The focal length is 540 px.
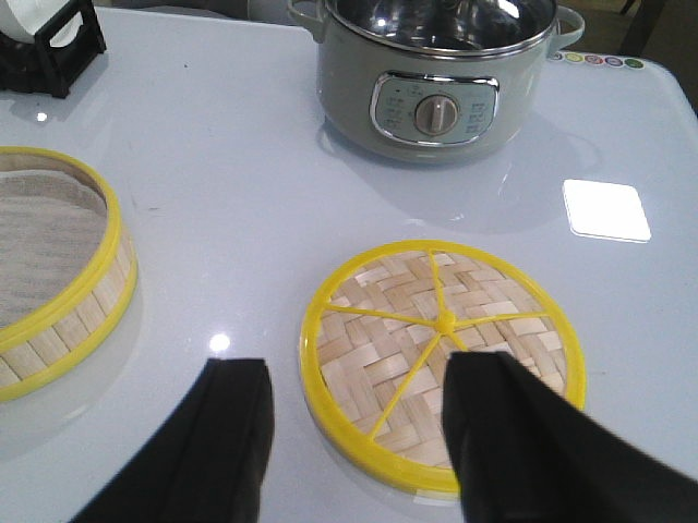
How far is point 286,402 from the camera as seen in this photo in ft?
1.318

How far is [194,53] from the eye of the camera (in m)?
0.709

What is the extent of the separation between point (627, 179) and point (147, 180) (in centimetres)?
50.7

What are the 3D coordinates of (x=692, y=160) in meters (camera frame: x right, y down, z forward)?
(0.392, -0.100, 0.613)

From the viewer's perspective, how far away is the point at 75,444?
371 mm

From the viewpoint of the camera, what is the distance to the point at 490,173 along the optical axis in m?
0.582

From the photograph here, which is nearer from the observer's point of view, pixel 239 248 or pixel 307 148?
pixel 239 248

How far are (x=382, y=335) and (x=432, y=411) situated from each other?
6.7 cm

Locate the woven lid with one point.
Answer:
[442,360]

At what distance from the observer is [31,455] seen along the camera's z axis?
14.35 inches

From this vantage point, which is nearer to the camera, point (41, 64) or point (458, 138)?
point (458, 138)

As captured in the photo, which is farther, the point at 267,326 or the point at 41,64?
the point at 41,64

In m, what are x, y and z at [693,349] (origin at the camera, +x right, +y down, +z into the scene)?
(0.287, 0.083, 0.447)

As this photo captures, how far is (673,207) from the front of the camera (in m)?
0.559

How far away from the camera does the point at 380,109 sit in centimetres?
51.5

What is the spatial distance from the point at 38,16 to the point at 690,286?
0.723 metres

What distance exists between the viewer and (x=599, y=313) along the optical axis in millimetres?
467

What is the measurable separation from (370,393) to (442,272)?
0.416 ft
